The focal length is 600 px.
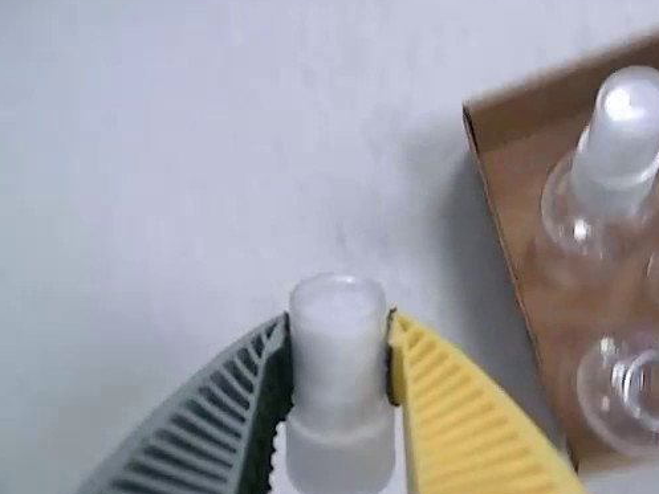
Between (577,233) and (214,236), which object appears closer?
(577,233)

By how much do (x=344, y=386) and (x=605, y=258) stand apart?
0.672ft

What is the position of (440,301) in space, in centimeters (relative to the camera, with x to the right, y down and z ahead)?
(5.7, 2.8, 30.3)

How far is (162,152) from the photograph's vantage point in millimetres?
366

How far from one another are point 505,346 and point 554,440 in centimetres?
4.7

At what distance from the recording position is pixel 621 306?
0.909ft

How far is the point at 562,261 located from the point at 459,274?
0.165 feet

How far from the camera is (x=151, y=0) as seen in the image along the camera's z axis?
387 mm

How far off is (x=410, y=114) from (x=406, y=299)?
101mm

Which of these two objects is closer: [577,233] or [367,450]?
[367,450]

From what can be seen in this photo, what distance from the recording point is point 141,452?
9.2 centimetres

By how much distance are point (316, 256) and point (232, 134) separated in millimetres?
91

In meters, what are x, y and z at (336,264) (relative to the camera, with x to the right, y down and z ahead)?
(0.004, 0.009, 0.322)

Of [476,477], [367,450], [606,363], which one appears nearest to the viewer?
[476,477]

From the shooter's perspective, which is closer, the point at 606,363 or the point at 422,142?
the point at 606,363

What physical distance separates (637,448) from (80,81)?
1.245 ft

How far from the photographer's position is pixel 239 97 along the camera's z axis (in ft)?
1.172

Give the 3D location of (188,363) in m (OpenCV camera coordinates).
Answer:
(-0.077, 0.064, 0.336)

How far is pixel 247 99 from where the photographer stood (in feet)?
1.166

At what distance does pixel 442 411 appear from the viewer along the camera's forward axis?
0.343 ft

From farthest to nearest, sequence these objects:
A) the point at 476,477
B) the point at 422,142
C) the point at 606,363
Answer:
the point at 422,142 → the point at 606,363 → the point at 476,477

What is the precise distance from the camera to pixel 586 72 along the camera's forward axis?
0.267 m

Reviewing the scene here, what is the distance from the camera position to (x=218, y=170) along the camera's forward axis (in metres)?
0.353
